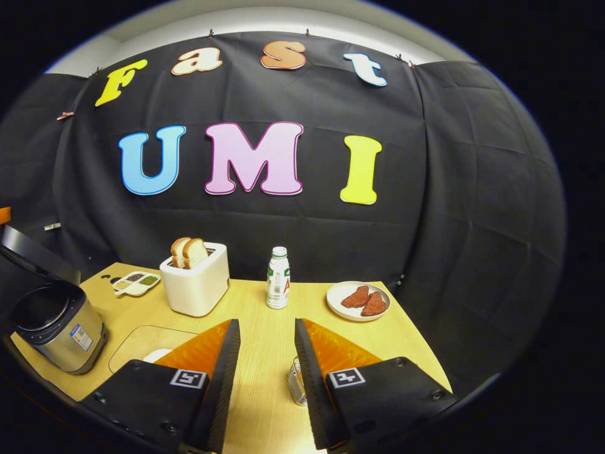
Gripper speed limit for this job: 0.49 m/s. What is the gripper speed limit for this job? The gripper speed limit is 0.49 m/s.
What is the depth value of pixel <125, 278>? Approximately 498mm.
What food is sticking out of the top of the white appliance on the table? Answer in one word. Bread
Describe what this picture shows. A two-jawed gripper reaches over a wooden table holding a toaster with bread, a white bottle, a plate of brown food and an open-lidded appliance, with colorful letters on a black curtain behind.
depth of the desk at <266, 378> Approximately 279mm.
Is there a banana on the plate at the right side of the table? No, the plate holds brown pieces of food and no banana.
